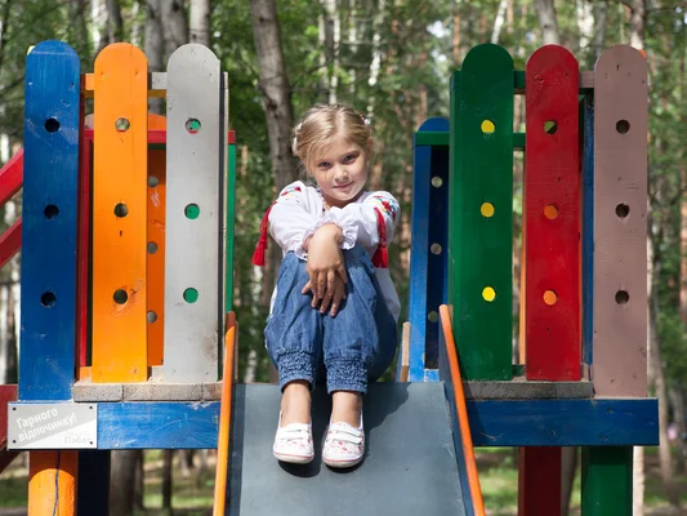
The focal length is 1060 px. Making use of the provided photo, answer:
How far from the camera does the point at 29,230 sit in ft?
11.9

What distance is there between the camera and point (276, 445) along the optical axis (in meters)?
3.38

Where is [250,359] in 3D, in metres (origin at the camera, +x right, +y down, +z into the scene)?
(-1.44, 1.57, 16.47)

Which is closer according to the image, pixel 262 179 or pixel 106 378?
pixel 106 378

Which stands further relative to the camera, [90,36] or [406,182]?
[406,182]

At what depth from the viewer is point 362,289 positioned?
11.8 feet

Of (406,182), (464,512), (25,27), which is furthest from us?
(406,182)

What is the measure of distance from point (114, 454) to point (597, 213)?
7485 mm

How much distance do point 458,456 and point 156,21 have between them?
7.05 meters

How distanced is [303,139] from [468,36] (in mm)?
22182

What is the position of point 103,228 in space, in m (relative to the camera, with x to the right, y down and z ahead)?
(-0.83, -0.10, 3.70)

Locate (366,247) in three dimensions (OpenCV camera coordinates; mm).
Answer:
(82, -39, 3730)

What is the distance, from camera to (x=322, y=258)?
3.48 meters

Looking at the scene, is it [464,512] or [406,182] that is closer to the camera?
[464,512]

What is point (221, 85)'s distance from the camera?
3.71 m

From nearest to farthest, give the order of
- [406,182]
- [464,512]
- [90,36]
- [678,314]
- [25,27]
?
[464,512] → [25,27] → [90,36] → [406,182] → [678,314]

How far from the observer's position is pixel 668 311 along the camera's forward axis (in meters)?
26.6

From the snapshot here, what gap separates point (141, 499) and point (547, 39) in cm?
902

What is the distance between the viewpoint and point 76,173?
3.65 meters

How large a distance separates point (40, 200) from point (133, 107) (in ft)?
1.48

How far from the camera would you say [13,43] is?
668 inches

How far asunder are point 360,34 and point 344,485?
883 inches

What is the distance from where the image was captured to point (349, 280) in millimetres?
3605
